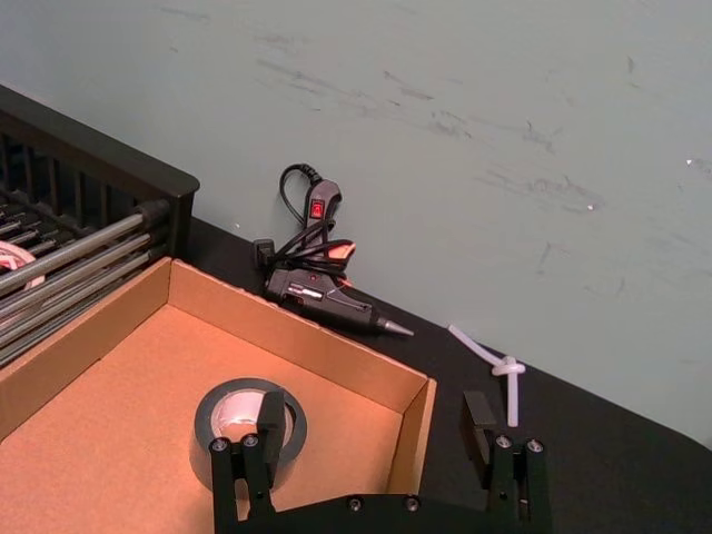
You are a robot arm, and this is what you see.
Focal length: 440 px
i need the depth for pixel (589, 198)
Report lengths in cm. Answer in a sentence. I'd say 30.8 cm.
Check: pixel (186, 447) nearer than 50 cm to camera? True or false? true
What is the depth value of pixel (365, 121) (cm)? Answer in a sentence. Its depth is about 32.9 cm.
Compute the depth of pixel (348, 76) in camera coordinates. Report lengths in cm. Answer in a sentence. The camera is 31.8 cm from pixel (348, 76).
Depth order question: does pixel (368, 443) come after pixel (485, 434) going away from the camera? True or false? true
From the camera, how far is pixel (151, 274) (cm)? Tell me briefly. Approximately 28.2 cm.
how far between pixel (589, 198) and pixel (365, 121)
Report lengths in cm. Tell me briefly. Best guess: 17.1 cm.
